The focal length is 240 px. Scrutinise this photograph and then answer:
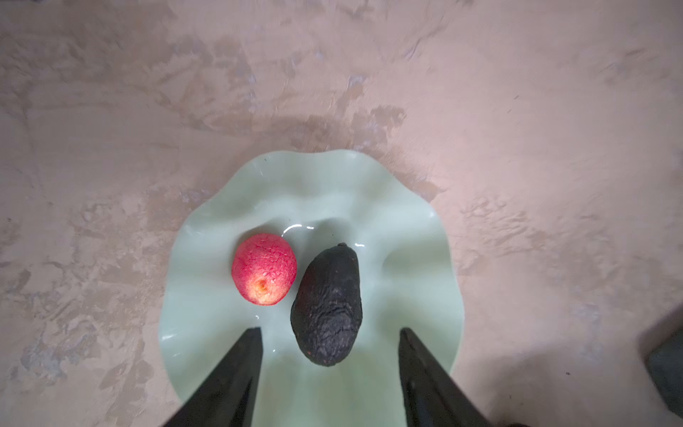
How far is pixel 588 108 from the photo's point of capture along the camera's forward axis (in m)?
0.275

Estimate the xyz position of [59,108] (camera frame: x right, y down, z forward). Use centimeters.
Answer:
(-26.9, -9.2, 23.9)

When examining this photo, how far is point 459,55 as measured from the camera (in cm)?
27.0

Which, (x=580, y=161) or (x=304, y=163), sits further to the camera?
(x=580, y=161)

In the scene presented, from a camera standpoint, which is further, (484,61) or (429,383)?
(484,61)

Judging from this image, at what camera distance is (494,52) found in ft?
0.897

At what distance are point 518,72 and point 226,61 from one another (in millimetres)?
326

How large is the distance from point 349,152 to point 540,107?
0.248 m

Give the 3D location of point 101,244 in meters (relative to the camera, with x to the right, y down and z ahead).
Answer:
(-0.219, 0.034, 0.231)

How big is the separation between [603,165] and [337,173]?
314 millimetres

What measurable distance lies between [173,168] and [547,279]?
1.334 feet

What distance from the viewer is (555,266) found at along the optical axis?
258 millimetres

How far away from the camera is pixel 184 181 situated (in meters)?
0.240

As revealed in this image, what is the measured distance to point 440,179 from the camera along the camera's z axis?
10.12 inches

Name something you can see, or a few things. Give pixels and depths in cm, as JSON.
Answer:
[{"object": "pale green fruit bowl", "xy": [413, 237], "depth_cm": 20.5}]

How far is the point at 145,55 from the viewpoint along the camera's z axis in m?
0.248

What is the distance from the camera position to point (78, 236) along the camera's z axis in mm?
230

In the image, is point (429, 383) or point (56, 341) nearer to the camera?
point (429, 383)
